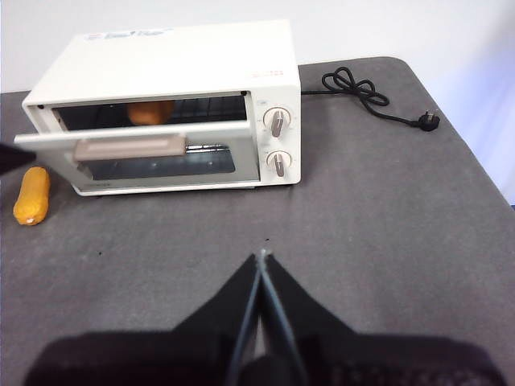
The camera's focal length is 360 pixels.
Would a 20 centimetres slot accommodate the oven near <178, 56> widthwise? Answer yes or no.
no
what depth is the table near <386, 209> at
approximately 56.5 centimetres
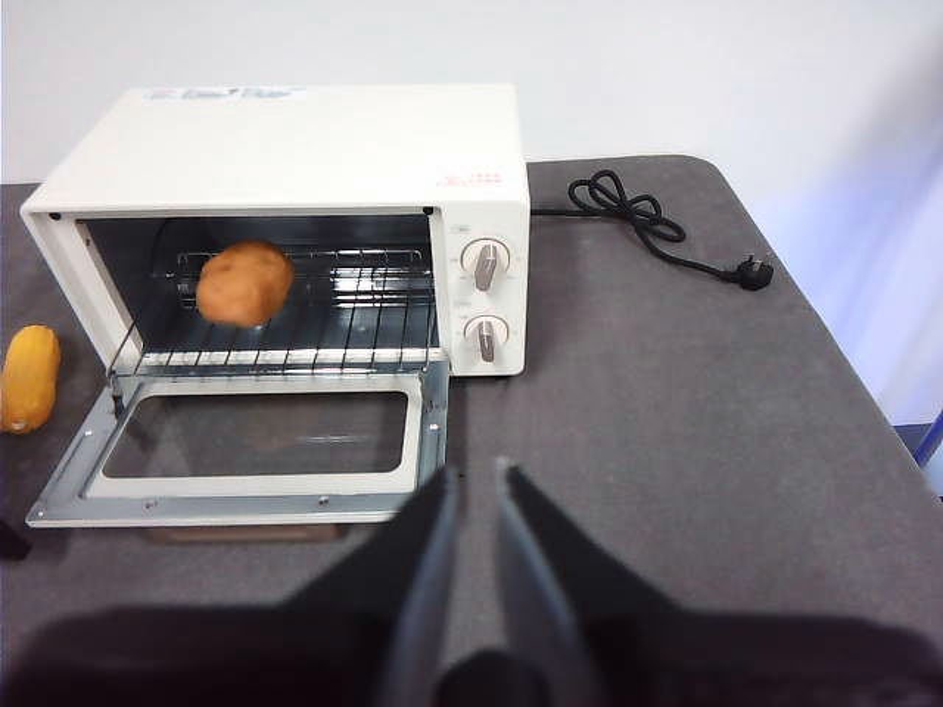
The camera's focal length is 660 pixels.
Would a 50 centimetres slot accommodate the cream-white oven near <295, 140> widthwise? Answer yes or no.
yes
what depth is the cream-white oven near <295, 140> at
approximately 52.7 centimetres
